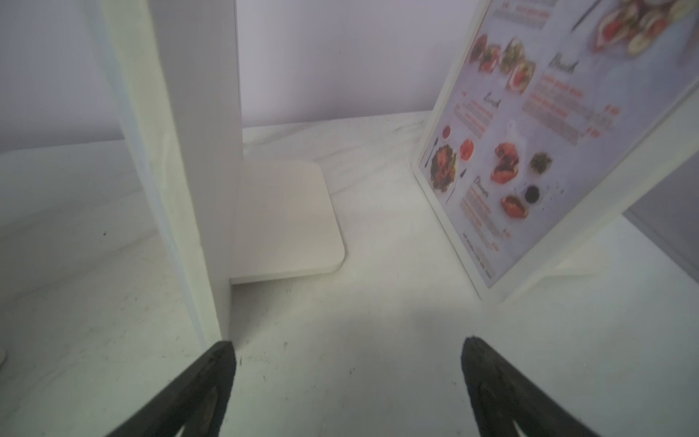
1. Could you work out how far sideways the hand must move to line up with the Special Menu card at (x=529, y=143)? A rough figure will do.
right: 0.11 m
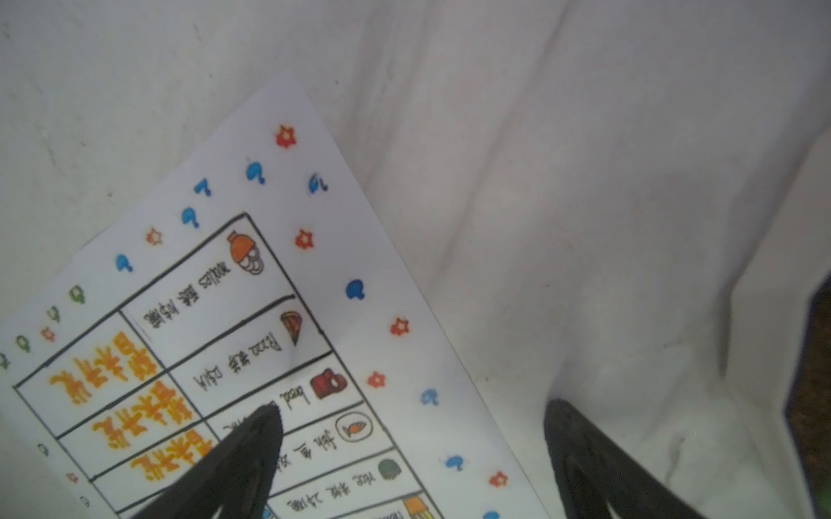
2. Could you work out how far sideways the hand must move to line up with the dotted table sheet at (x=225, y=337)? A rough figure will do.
left: 0.07 m
